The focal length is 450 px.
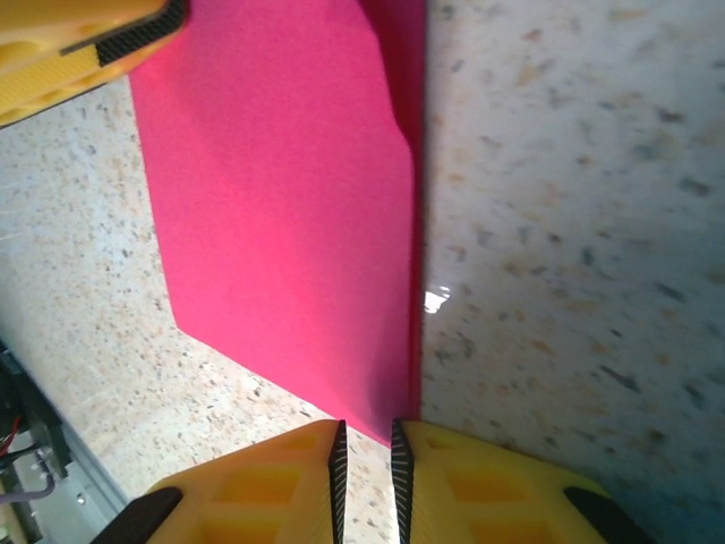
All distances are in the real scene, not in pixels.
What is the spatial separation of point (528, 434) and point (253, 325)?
7.2cm

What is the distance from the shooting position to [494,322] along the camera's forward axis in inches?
2.79

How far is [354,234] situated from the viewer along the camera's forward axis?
0.083 m

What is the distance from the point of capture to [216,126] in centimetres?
10.1

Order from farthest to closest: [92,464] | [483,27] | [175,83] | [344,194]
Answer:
[92,464] > [175,83] > [344,194] > [483,27]

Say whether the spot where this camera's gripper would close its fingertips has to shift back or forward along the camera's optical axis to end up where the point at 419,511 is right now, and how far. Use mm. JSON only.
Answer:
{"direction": "back", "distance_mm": 32}

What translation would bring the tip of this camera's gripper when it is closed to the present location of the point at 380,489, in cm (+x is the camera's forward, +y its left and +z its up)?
(1.1, -0.2, -1.5)

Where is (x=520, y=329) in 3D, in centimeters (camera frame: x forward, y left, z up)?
(6.8, -2.4, -0.8)

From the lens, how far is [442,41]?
0.205 feet

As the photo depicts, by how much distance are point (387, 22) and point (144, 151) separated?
91 mm

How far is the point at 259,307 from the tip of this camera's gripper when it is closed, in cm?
4.3

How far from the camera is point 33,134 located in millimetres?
185

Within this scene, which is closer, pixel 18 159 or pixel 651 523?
pixel 651 523

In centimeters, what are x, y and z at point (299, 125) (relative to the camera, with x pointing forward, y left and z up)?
(8.4, 1.2, 2.9)

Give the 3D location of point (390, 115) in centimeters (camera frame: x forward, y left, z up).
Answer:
(7.0, -0.4, 2.6)

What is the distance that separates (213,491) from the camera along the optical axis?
0.062 m

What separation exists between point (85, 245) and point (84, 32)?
0.451ft

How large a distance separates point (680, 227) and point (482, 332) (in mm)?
32

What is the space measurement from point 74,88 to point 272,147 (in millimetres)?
53

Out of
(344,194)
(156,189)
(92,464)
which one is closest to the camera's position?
(344,194)

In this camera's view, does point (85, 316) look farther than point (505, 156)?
Yes

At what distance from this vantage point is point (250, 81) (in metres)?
0.089

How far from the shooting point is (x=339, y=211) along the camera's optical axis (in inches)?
3.28

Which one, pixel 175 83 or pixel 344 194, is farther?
pixel 175 83

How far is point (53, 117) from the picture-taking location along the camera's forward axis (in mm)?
165

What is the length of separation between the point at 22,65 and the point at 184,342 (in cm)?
9.7

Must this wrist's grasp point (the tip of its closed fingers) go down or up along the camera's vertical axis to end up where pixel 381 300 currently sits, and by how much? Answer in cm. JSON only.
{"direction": "up", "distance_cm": 3.0}
